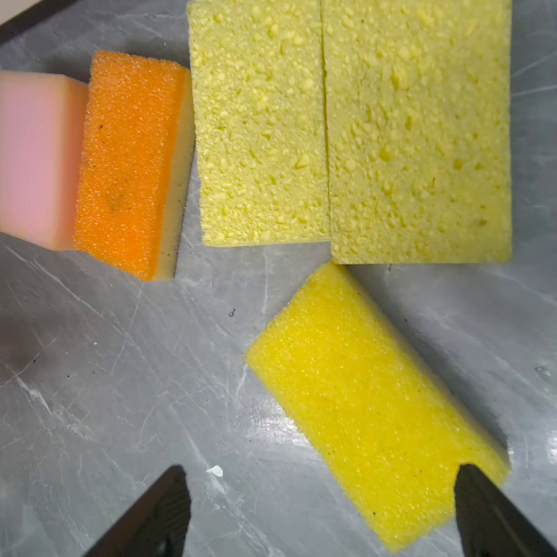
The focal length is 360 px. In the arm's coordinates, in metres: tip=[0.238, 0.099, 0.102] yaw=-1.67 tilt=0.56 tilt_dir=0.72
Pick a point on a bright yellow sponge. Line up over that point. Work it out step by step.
Bright yellow sponge: at (377, 414)
Going straight down, the gripper lands at: (386, 381)
Offset right in the image ~ -0.004 m
Offset up in the image ~ -0.016 m
Image right, in the arm's axes = (cos(yaw), sin(yaw)) = (cos(-1.67), sin(-1.67)) = (-0.099, -0.995)
Image up, in the arm's axes = (-sin(yaw), cos(yaw)) = (0.995, -0.099)
Move = offset right * image right + offset up * image up = -0.004 * (-0.099, -0.995) + (-0.016) * (0.995, -0.099) = (-0.016, 0.006) m
Goal = tip + move = (0.238, 0.099) + (-0.016, 0.006) = (0.222, 0.105) m
Distance to move = sqrt((-0.016)**2 + 0.006**2) = 0.017 m
Already lined up (within 0.02 m)? 0.017 < 0.02, so yes
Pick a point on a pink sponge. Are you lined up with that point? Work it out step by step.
Pink sponge: at (41, 101)
Going straight down, the gripper lands at: (386, 381)
Offset right in the image ~ -0.212 m
Offset up in the image ~ 0.141 m
Image right, in the arm's axes = (cos(yaw), sin(yaw)) = (cos(-1.67), sin(-1.67)) = (-0.099, -0.995)
Image up, in the arm's axes = (-sin(yaw), cos(yaw)) = (0.995, -0.099)
Move = offset right * image right + offset up * image up = -0.212 * (-0.099, -0.995) + 0.141 * (0.995, -0.099) = (0.161, 0.197) m
Goal = tip + move = (0.238, 0.099) + (0.161, 0.197) = (0.399, 0.296) m
Distance to move = sqrt(0.161**2 + 0.197**2) = 0.254 m
Lined up (within 0.02 m)? 0.254 >= 0.02, so no
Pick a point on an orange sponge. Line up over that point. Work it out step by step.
Orange sponge: at (140, 121)
Going straight down, the gripper lands at: (386, 381)
Offset right in the image ~ -0.141 m
Offset up in the image ~ 0.124 m
Image right, in the arm's axes = (cos(yaw), sin(yaw)) = (cos(-1.67), sin(-1.67)) = (-0.099, -0.995)
Image up, in the arm's axes = (-sin(yaw), cos(yaw)) = (0.995, -0.099)
Move = offset right * image right + offset up * image up = -0.141 * (-0.099, -0.995) + 0.124 * (0.995, -0.099) = (0.137, 0.128) m
Goal = tip + move = (0.238, 0.099) + (0.137, 0.128) = (0.375, 0.227) m
Distance to move = sqrt(0.137**2 + 0.128**2) = 0.187 m
Already lined up (within 0.02 m)? 0.187 >= 0.02, so no
